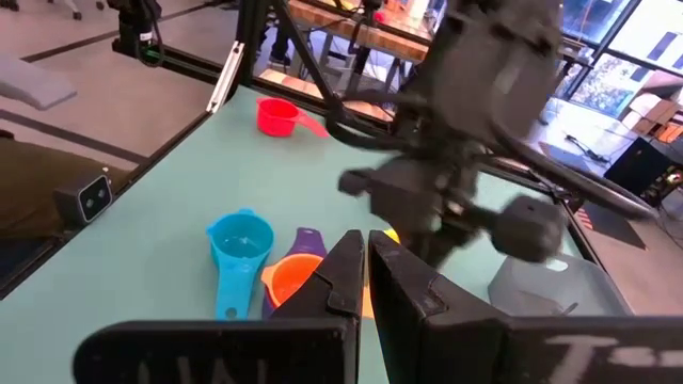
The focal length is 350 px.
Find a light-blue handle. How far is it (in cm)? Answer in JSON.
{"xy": [236, 275], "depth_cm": 35.6}
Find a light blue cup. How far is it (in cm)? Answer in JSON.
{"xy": [240, 234], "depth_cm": 42.4}
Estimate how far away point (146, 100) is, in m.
2.206
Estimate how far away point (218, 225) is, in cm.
39.8
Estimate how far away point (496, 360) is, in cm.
3.6
